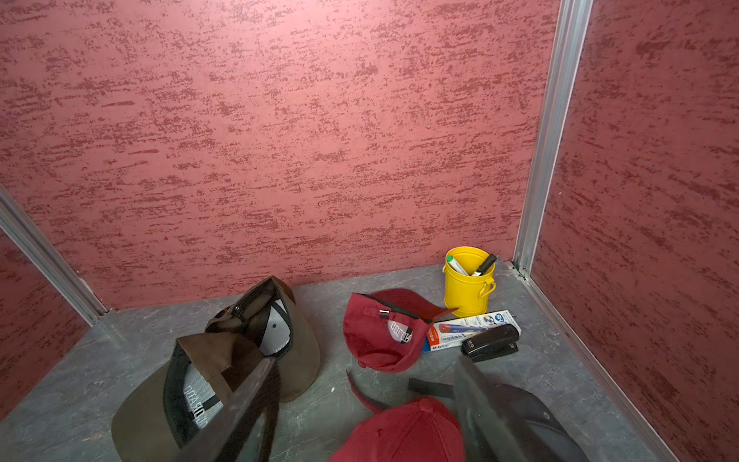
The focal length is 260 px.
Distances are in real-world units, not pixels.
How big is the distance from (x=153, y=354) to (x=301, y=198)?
0.47 metres

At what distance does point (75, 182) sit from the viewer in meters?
0.57

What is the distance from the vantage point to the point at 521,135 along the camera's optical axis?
1.831 ft

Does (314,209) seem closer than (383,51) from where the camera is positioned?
No

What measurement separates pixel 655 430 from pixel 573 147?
45.5cm

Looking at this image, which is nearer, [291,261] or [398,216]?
[398,216]

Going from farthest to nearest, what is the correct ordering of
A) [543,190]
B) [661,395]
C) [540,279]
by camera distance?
[540,279], [543,190], [661,395]

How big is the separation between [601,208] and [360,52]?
0.50 m

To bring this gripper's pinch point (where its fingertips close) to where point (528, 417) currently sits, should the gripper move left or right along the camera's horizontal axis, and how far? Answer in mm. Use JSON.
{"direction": "right", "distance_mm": 195}

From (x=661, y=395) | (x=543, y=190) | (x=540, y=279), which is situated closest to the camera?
(x=661, y=395)

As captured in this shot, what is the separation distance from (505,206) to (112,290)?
3.522 ft

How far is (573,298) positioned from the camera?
55.1 centimetres

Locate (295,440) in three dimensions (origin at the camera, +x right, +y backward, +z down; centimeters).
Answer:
(-11.2, -41.8, 32.2)

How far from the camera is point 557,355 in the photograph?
0.48 metres

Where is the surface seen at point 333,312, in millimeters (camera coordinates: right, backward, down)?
(-75, -626, 194)

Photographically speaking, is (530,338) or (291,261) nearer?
(530,338)

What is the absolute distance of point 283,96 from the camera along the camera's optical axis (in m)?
0.50

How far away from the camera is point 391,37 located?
1.507ft

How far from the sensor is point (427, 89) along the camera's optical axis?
19.79 inches

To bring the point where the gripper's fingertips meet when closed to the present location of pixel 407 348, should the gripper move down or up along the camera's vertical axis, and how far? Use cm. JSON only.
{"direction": "down", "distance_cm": 16.8}

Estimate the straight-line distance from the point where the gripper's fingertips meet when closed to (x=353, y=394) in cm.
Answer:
43.6

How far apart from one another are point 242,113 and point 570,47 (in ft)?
2.02

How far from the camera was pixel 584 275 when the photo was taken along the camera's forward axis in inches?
20.31

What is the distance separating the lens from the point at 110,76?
47.2cm

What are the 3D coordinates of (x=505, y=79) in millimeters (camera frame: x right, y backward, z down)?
(274, -505, -266)

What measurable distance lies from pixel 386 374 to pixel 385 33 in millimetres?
576

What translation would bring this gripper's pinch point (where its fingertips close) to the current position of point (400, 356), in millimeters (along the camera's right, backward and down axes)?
(65, -384, 173)
